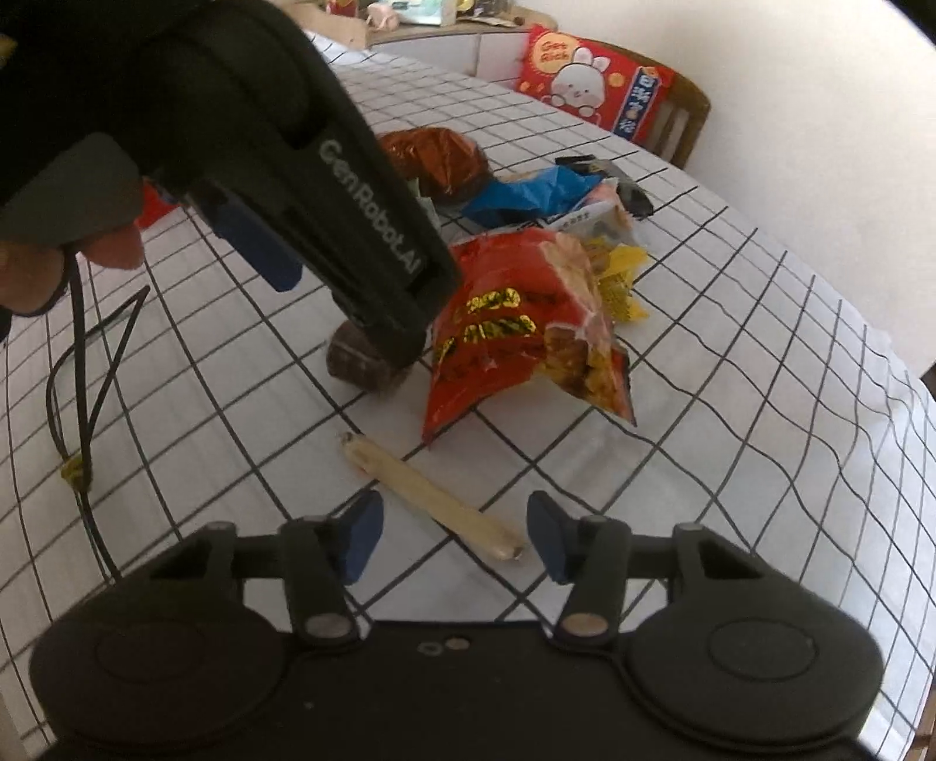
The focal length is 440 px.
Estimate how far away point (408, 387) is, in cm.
20.8
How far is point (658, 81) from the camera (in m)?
0.70
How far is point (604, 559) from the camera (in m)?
0.07
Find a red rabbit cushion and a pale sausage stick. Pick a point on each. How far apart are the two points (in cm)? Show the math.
Red rabbit cushion: at (591, 82), depth: about 75.5 cm
Pale sausage stick: at (433, 498), depth: about 17.2 cm
Difference across the image: about 81.0 cm
Depth difference = 75.5 - 17.2 = 58.3 cm
Straight-line distance = sqrt(difference across the image^2 + depth difference^2) = sqrt(81.0^2 + 58.3^2) = 99.8 cm
